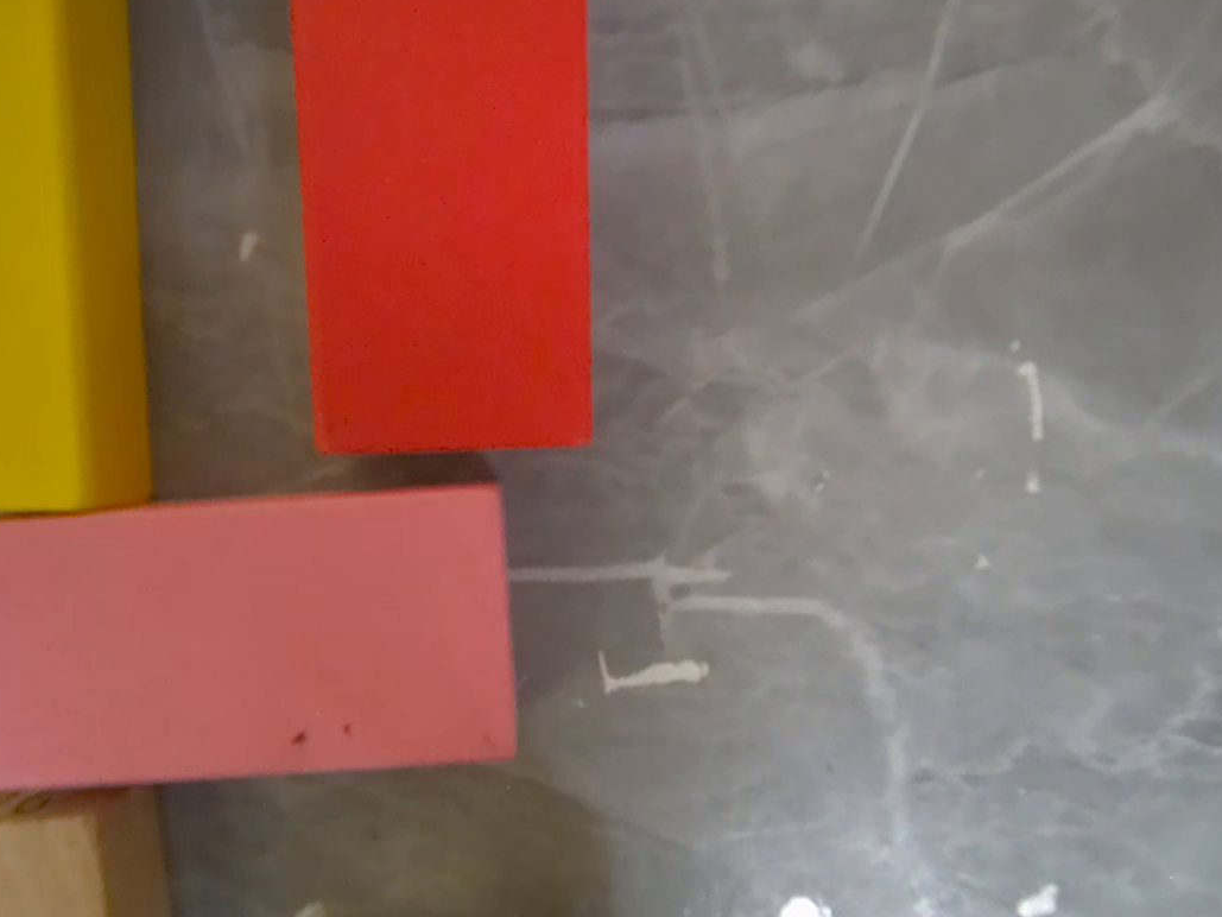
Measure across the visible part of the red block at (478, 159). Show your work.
Physical span: about 2.9 cm
Edge pixels: (299, 163), (588, 158)
Span in pixels = sqrt((588 - 299)^2 + (163 - 158)^2) = 289 px
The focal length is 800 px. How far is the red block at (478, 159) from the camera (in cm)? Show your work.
Distance from the camera = focal length * physical span / span in pixels = 800 * 2.9 / 289 = 8.0 cm
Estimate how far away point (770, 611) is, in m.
0.10
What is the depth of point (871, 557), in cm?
10.0
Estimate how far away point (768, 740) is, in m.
0.10
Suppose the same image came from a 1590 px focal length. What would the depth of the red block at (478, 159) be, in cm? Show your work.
Distance from the camera = focal length * physical span / span in pixels = 1590 * 2.9 / 289 = 16.0 cm
